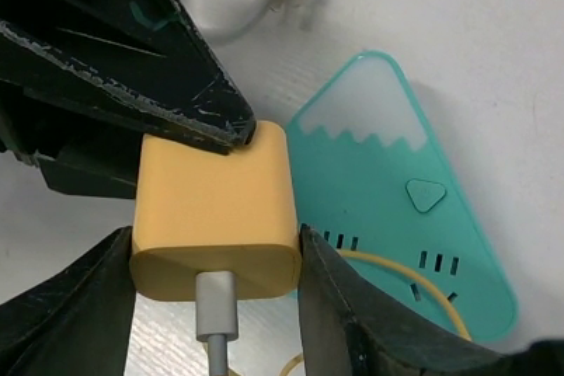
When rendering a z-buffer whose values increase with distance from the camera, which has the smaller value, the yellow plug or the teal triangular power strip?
the yellow plug
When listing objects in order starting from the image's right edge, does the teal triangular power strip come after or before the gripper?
before
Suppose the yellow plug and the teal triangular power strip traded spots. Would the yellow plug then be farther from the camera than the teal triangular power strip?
yes
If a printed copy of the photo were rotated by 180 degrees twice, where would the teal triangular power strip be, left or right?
right
